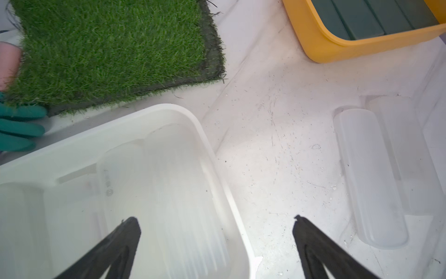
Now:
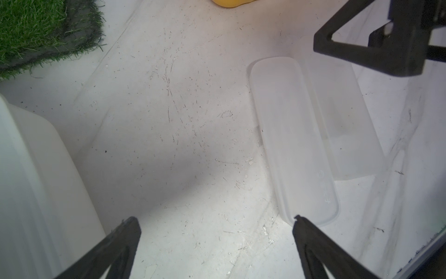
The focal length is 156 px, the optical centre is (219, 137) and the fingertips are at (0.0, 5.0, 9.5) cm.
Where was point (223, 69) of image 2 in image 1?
[313, 111]
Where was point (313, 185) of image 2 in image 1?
[387, 215]
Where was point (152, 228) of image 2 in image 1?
[259, 227]
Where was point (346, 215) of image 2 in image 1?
[412, 244]
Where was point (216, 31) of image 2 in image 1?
[308, 79]
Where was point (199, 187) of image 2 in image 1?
[295, 201]
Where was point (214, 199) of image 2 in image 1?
[306, 212]
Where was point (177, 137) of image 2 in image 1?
[279, 159]
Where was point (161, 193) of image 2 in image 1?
[267, 201]
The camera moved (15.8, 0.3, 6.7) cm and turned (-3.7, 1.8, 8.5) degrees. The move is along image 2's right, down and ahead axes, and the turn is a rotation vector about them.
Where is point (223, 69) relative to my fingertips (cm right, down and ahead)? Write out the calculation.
In image 1: (313, 111)
Lens distortion: small
Without the rotation = (313, 111) rotated by (3.7, -1.8, -8.5) degrees = (302, 88)
Shift in x = 302 - 223 = 79 px
Pixels from centre = 302 - 219 = 83 px
Depth = (focal length * move right - pixels from centre * move ahead) / shift = (156 * 15.8 - 83 * 6.7) / 79 = (2464.8 - 556.1) / 79 = 1908.7 / 79 = 24.2 cm
Right of the camera: about 0.6 cm
Down from the camera: about -9.8 cm
Offset = (right, down, depth) - fingertips = (0.6, -9.8, 24.2) - (0.0, 5.0, 9.5) = (0.6, -14.8, 14.7) cm
Between the fingers? no
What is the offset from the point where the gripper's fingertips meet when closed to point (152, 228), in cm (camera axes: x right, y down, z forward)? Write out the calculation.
In image 1: (259, 227)
Lens distortion: small
Without the rotation = (259, 227) rotated by (3.7, -1.8, -8.5) degrees = (264, 207)
Shift in x = 264 - 152 = 112 px
Pixels from centre = 264 - 219 = 45 px
Depth = (focal length * move right - pixels from centre * move ahead) / shift = (156 * 15.8 - 45 * 6.7) / 112 = (2464.8 - 301.5) / 112 = 2163.3 / 112 = 19.3 cm
Right of the camera: about -8.3 cm
Down from the camera: about 10.6 cm
Offset = (right, down, depth) - fingertips = (-8.3, 10.6, 19.3) - (0.0, 5.0, 9.5) = (-8.3, 5.6, 9.8) cm
Between the fingers? no
